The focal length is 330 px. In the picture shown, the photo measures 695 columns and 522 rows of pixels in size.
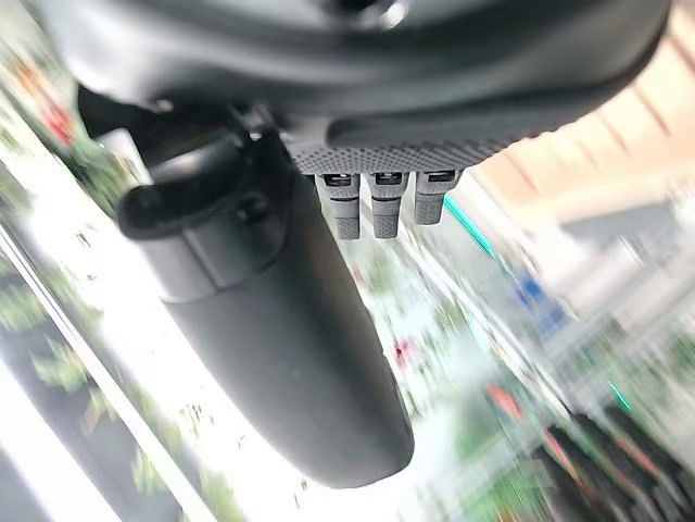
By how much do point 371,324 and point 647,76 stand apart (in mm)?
508

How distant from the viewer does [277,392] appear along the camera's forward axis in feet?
0.227

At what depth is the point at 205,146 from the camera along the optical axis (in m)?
0.049

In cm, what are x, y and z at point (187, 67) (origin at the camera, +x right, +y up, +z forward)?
(-2.0, 2.7, 4.3)

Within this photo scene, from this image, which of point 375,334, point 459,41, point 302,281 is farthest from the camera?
point 375,334

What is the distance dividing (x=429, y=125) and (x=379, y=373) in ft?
0.197

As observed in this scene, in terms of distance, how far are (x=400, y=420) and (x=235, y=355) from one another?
57mm

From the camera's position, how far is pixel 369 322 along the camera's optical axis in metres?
0.086

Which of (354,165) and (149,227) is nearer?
(149,227)

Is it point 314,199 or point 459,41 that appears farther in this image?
point 314,199

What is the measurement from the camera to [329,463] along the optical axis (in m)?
0.085

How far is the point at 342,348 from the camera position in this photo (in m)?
0.072

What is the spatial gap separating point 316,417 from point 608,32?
85 millimetres

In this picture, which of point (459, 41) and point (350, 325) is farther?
point (350, 325)

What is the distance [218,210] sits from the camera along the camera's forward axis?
4.9cm

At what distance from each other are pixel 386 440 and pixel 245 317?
0.058 m

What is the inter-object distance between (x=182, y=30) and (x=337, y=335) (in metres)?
0.056

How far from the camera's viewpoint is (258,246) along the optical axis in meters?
0.054

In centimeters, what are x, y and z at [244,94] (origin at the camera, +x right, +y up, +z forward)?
(-1.4, 2.6, 4.7)

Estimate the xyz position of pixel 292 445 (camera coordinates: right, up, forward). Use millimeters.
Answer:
(-12, -43, 80)

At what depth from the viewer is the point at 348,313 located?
73 millimetres

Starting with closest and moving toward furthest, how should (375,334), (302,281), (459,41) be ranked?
(459,41), (302,281), (375,334)

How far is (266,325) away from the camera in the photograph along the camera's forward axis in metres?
0.061
